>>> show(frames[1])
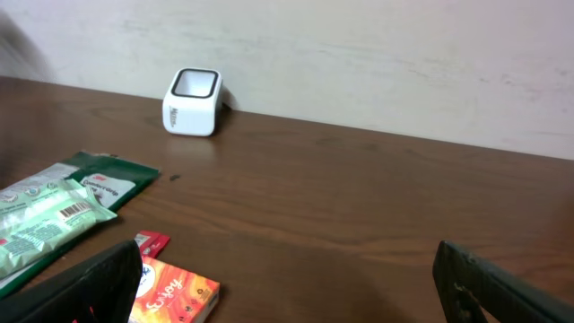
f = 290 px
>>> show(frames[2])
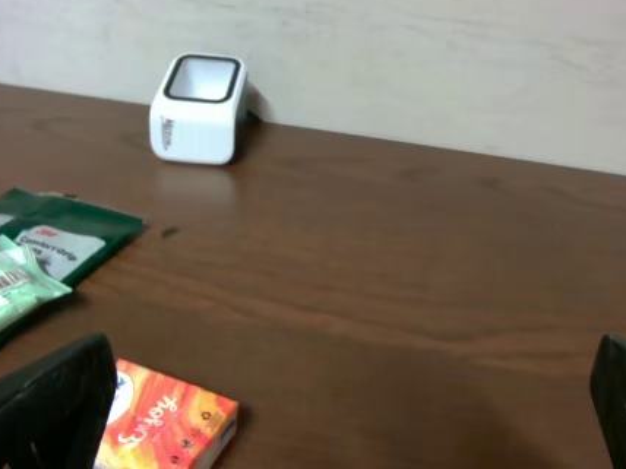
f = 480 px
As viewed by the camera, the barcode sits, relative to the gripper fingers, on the left.
